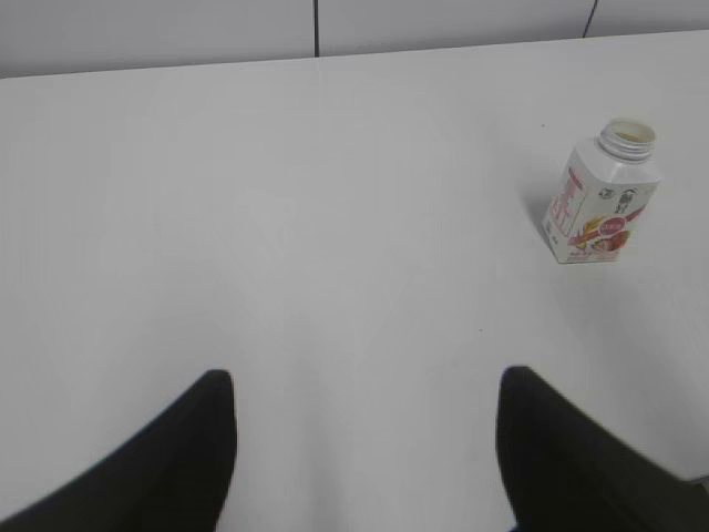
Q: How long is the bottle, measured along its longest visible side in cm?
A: About 12.7 centimeters
